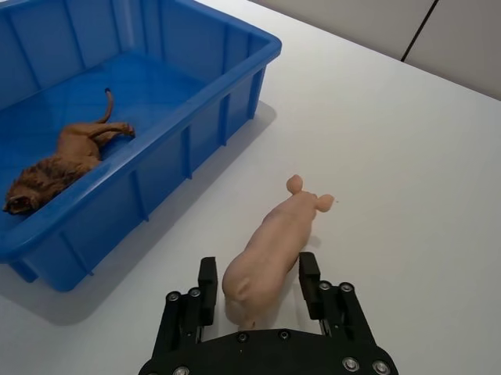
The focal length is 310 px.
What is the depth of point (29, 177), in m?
0.172
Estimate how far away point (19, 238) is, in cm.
11.6
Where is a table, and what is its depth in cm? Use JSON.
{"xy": [391, 156], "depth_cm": 28.8}
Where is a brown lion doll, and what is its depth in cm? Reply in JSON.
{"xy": [63, 160], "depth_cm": 18.4}
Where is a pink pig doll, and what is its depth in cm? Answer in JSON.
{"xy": [274, 235], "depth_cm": 16.1}
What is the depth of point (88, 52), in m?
0.282
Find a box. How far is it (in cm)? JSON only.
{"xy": [266, 51], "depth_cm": 23.4}
